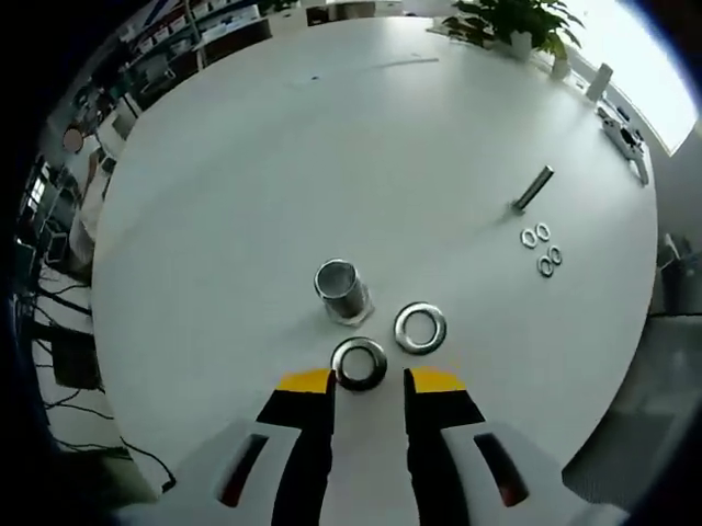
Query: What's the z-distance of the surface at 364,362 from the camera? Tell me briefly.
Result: 14.2cm or so.
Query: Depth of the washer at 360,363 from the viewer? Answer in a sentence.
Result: The camera is 14.2cm from the washer at 360,363.
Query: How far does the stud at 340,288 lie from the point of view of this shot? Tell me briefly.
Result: Around 8.7cm.
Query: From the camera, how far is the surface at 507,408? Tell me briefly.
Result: 12.6cm or so.
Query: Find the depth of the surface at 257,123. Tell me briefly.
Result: Maybe 22.5cm.
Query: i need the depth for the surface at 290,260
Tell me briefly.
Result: Approximately 16.5cm.
